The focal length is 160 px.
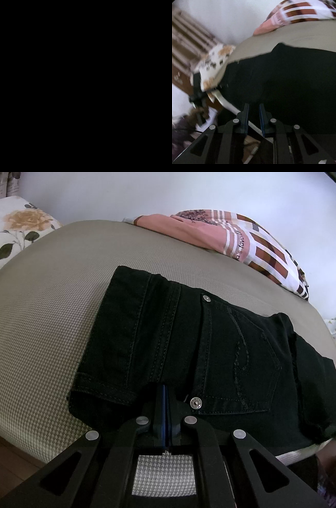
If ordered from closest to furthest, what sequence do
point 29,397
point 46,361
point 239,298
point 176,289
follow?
point 29,397 < point 46,361 < point 176,289 < point 239,298

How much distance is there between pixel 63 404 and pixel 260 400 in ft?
0.603

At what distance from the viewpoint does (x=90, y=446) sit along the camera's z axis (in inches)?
2.11

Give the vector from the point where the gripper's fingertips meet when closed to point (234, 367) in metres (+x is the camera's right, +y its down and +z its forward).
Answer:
(0.070, -0.015, 0.011)

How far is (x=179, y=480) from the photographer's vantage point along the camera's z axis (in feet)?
0.287

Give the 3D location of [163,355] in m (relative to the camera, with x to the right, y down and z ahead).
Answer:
(-0.004, 0.012, 0.124)

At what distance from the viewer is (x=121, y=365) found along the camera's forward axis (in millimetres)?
105

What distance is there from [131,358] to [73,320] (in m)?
0.093

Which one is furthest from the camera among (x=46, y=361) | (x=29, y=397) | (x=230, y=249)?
(x=230, y=249)

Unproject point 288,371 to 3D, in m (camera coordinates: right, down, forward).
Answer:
(0.159, 0.040, 0.162)

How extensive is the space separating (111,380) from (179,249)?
0.349m

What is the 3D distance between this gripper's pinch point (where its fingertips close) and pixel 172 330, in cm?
4.9

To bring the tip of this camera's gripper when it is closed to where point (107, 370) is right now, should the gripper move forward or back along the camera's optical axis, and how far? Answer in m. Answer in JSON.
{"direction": "back", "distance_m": 0.029}

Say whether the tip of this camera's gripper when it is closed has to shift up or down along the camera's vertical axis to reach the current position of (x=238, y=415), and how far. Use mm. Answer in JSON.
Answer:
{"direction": "down", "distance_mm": 27}

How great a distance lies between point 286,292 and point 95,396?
0.618 metres

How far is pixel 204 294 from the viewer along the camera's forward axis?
174 millimetres

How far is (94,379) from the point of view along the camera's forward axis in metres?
0.092

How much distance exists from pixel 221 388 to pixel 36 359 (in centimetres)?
17.4

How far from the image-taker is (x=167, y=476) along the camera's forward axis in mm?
88

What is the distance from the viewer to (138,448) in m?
0.060

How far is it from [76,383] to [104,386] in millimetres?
18

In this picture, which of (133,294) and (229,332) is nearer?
(133,294)

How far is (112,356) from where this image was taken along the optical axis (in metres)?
0.105

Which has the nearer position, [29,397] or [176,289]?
[29,397]

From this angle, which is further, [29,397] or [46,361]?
[46,361]

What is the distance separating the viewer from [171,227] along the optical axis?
37.0 cm

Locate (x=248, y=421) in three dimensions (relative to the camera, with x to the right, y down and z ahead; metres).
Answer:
(0.077, 0.075, 0.120)
